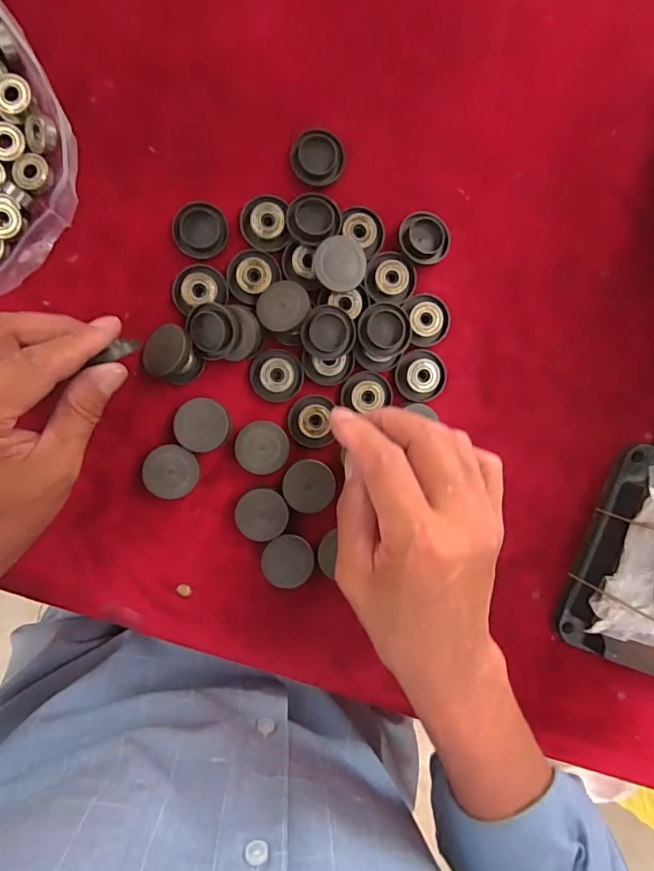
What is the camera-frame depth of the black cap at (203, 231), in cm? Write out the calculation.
Opposite edges: (200, 202), (200, 260)
Actual span parallel to the image plane ~ 3.6 cm
Apparent span = 260 - 202 = 58 px
Focal length ~ 490 px
Depth = focal length * actual span / apparent span = 490 * 3.6 / 58 = 30.4 cm
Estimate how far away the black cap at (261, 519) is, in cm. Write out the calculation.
Opposite edges: (233, 515), (289, 515)
Actual span parallel to the image plane ~ 3.5 cm
Apparent span = 289 - 233 = 56 px
Depth = focal length * actual span / apparent span = 490 * 3.5 / 56 = 30.6 cm
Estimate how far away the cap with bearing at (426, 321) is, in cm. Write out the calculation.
Opposite edges: (426, 294), (426, 348)
Actual span parallel to the image plane ~ 3.4 cm
Apparent span = 348 - 294 = 54 px
Depth = focal length * actual span / apparent span = 490 * 3.4 / 54 = 30.9 cm
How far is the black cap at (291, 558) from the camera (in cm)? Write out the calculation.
Opposite edges: (287, 534), (287, 590)
Actual span parallel to the image plane ~ 3.6 cm
Apparent span = 590 - 534 = 56 px
Depth = focal length * actual span / apparent span = 490 * 3.6 / 56 = 31.5 cm
